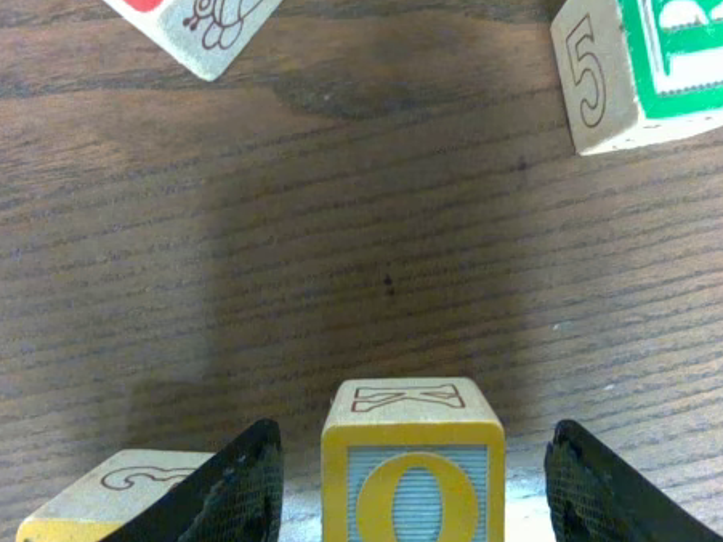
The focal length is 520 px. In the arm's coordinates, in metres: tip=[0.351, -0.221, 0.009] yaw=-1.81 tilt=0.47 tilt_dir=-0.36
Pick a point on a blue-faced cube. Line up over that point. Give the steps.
Blue-faced cube: at (412, 435)
Where the gripper would land: (406, 453)
Offset right in the picture ≈ 0.001 m
Offset up in the picture ≈ 0.006 m
Picture right, in the arm's axes = (cos(yaw), sin(yaw)) = (cos(-1.81), sin(-1.81)) = (-0.237, -0.972)
Picture up, in the arm's axes = (-sin(yaw), cos(yaw)) = (0.972, -0.237)
Move = offset right × picture right + offset up × picture up = 0.001 × (-0.237, -0.972) + 0.006 × (0.972, -0.237) = (0.006, -0.002) m
Goal = tip + move = (0.351, -0.221) + (0.006, -0.002) = (0.357, -0.223) m
Distance to move = √(0.006² + (-0.002)²) = 0.006 m
Lined up before moving (within 0.02 m)? 0.006 < 0.02, so yes
